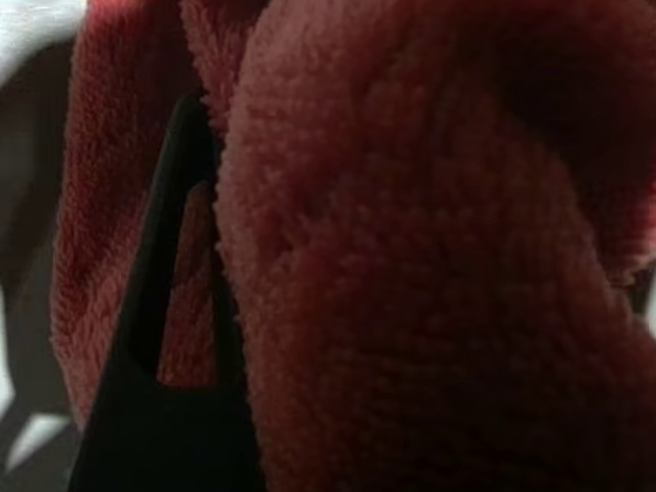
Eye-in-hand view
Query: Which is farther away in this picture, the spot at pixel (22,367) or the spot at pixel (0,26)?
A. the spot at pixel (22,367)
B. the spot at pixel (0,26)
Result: A
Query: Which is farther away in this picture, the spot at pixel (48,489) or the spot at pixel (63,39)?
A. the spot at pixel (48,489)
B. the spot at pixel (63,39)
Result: A
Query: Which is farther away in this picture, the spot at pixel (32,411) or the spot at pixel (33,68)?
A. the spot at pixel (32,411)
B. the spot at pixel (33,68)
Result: A
